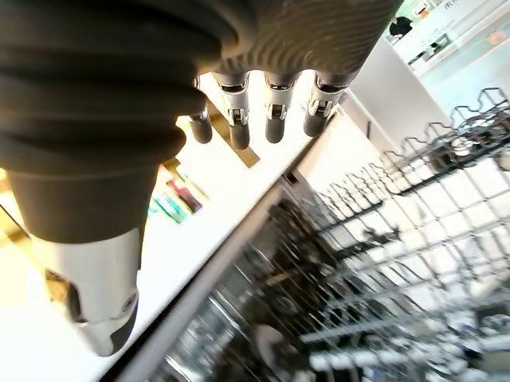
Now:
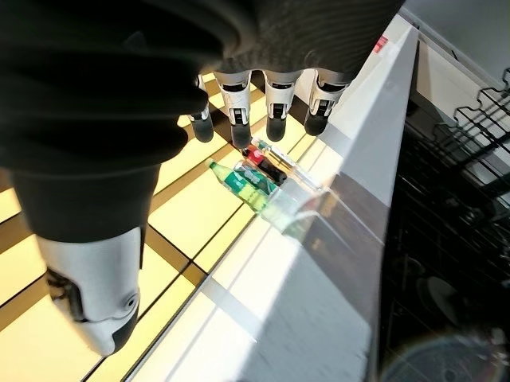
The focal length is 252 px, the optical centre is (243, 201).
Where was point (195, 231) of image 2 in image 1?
hidden
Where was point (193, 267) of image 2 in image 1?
hidden
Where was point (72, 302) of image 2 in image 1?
on the gripper
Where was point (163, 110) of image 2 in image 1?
on the gripper
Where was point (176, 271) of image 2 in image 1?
hidden
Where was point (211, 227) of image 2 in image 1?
hidden
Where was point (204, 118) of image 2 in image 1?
on the gripper
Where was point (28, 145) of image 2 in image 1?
on the gripper
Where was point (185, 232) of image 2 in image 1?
hidden
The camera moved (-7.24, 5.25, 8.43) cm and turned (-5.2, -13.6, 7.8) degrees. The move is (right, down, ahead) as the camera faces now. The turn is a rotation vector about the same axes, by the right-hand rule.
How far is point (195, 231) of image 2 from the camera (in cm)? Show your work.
Match in image 1: hidden, so can't triangulate
Depth by eye ≈ 67.1 cm
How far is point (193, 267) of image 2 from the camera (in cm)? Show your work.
Match in image 1: hidden, so can't triangulate
Depth by eye ≈ 60.5 cm
